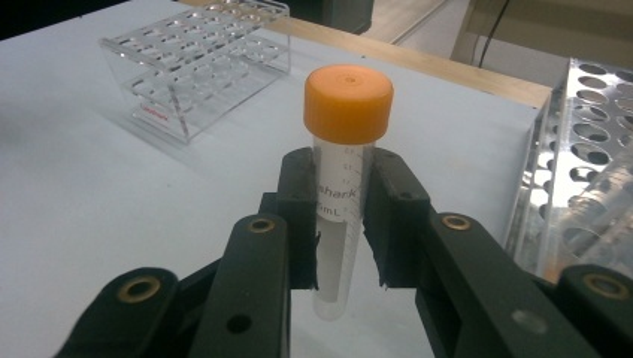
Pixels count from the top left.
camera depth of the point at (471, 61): 55 in
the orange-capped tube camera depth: 3 in
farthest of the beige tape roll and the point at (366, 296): beige tape roll not visible
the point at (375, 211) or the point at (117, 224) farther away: the point at (117, 224)
